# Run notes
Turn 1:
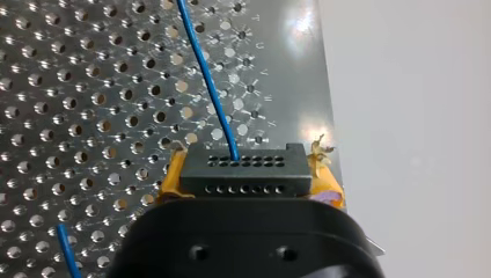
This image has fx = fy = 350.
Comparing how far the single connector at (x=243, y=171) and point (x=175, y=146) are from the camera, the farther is point (x=175, y=146).
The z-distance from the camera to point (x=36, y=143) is 9.9 inches.
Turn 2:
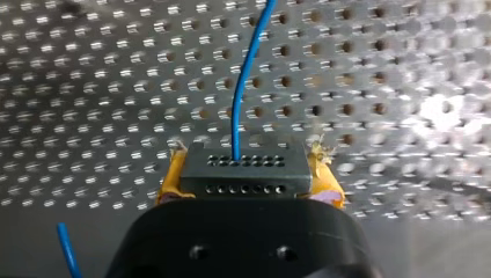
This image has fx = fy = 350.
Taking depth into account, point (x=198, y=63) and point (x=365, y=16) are 4.4 inches apart.
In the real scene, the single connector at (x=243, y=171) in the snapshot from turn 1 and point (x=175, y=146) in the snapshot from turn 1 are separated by 6.1 inches, point to point.
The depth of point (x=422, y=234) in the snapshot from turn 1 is 12.1 inches.
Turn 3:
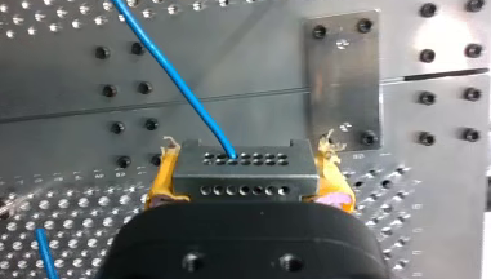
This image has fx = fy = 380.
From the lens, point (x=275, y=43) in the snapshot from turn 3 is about 11.3 inches away.
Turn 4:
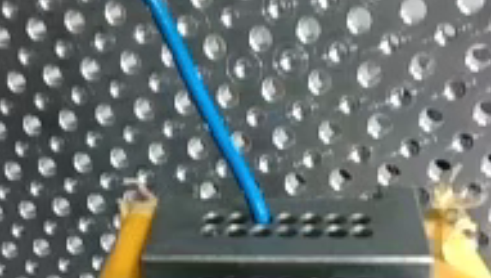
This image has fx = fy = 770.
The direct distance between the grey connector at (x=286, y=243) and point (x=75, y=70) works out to 9.5 inches.
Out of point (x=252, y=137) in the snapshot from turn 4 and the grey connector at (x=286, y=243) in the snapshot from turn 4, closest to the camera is the grey connector at (x=286, y=243) in the snapshot from turn 4.
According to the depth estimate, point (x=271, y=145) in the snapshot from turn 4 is 12.3 inches from the camera.
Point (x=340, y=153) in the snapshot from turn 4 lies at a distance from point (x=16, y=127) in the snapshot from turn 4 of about 6.1 inches.
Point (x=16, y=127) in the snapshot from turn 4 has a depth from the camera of 14.2 inches.
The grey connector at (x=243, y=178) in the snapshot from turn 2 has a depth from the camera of 4.4 inches.
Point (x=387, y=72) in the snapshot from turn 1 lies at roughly 11.4 inches from the camera.
